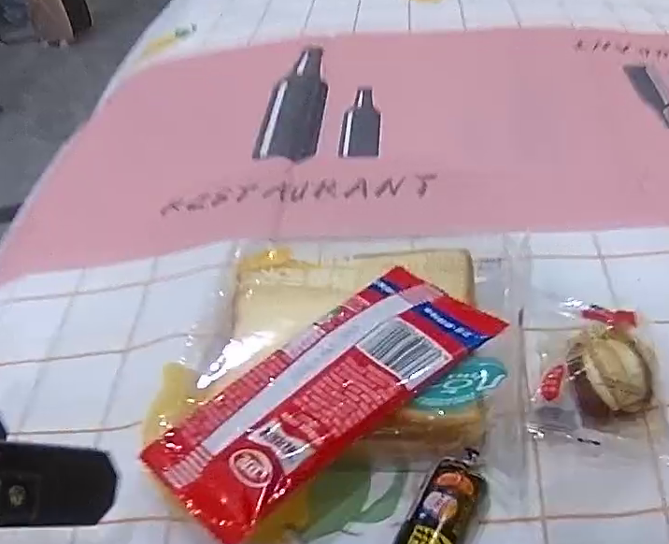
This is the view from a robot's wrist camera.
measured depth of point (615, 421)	27 cm
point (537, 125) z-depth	45 cm
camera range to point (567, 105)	46 cm
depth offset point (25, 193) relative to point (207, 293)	96 cm
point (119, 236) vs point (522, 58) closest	Point (119, 236)
